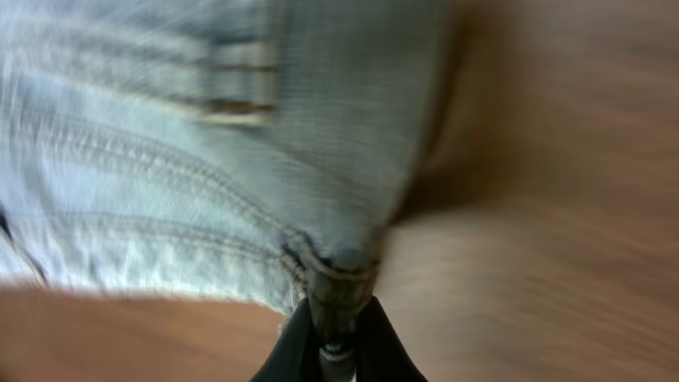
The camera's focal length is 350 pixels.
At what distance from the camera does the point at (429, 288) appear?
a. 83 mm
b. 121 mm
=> b.
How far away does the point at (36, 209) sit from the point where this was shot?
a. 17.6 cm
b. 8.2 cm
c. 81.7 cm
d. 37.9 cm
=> a.
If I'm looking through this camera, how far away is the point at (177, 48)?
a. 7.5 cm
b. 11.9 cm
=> b.
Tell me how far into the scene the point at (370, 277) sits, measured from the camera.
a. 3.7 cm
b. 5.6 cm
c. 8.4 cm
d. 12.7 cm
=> d.
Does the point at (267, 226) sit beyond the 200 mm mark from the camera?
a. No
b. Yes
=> a.
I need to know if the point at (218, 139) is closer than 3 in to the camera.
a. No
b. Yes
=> a.
